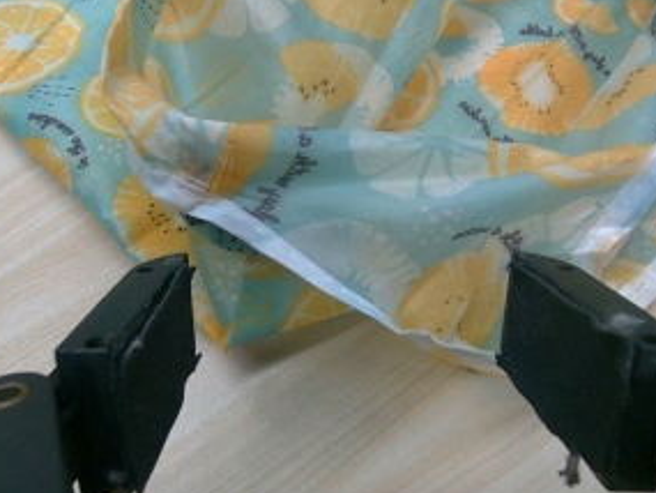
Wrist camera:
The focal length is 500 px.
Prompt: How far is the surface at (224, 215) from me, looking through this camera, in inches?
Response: 4.7

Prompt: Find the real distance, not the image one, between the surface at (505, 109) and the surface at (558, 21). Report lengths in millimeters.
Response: 54

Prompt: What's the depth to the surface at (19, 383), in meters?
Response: 0.066

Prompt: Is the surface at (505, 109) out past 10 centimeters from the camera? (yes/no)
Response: yes

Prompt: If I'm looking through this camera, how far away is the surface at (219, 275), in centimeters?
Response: 13.6

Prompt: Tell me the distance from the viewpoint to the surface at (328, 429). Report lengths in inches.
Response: 5.9

